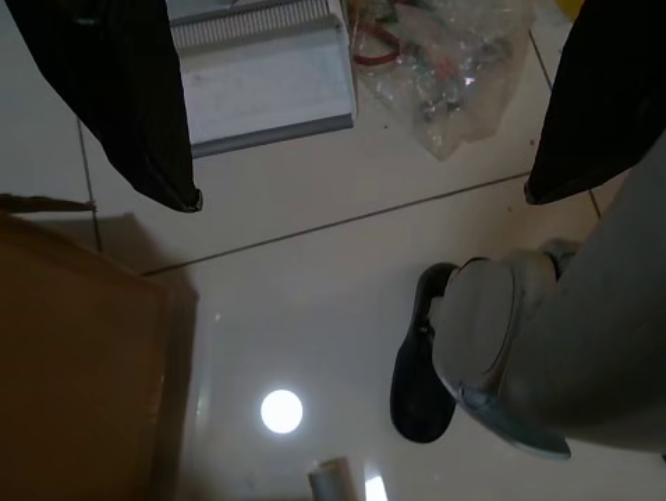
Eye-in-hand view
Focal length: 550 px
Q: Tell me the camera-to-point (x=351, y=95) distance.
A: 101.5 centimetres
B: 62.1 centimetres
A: B
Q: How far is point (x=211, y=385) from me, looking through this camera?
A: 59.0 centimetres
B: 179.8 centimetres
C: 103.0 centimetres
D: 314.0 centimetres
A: A
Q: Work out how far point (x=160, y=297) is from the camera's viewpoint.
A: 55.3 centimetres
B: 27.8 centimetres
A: A
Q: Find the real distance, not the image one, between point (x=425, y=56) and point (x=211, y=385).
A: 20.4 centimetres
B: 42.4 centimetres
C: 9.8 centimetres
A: B
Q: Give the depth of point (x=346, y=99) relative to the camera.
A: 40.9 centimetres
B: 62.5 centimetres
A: B
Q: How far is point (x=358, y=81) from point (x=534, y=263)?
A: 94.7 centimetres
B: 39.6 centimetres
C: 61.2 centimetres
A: B
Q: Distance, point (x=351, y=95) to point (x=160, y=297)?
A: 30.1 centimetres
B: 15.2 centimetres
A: A
